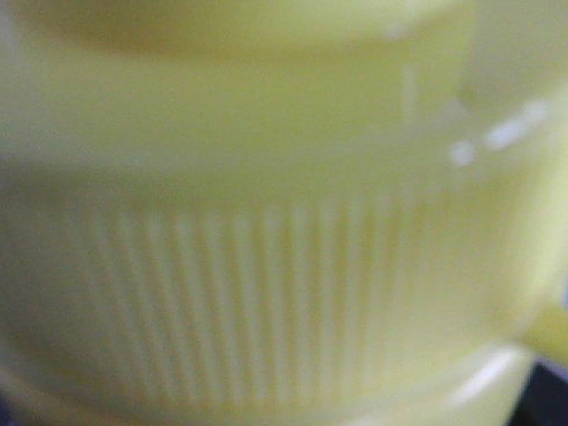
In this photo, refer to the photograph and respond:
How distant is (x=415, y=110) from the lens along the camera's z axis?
0.205 meters

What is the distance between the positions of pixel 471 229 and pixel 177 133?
8.9 cm

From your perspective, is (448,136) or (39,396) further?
(448,136)

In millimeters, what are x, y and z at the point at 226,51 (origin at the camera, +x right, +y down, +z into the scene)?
(-16, -45, 155)

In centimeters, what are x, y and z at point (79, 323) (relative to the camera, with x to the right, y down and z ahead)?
(-2.8, 1.5, 7.9)

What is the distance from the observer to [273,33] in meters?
0.169

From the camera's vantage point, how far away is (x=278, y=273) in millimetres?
91

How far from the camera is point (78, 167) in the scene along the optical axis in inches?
4.15

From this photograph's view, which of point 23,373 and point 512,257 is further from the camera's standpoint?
point 512,257

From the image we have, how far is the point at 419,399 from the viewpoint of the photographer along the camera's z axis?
11.2 cm

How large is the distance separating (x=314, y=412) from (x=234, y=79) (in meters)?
0.084

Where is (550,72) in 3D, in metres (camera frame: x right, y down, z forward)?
(0.109, -0.057, 0.232)

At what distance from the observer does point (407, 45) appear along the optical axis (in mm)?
223

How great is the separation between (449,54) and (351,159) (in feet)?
0.368

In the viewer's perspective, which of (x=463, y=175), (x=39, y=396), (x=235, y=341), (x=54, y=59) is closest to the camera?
(x=39, y=396)

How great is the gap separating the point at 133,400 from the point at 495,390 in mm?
80

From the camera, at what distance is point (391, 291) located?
9.5 cm

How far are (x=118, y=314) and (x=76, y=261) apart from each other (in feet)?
0.044

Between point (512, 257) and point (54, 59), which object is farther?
point (512, 257)

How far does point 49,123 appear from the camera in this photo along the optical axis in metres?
0.120

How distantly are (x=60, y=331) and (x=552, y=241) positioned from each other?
21.6 cm

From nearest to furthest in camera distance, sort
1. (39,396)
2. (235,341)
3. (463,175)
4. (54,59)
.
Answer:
(39,396) → (235,341) → (54,59) → (463,175)

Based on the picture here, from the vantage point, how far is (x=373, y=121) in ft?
0.776
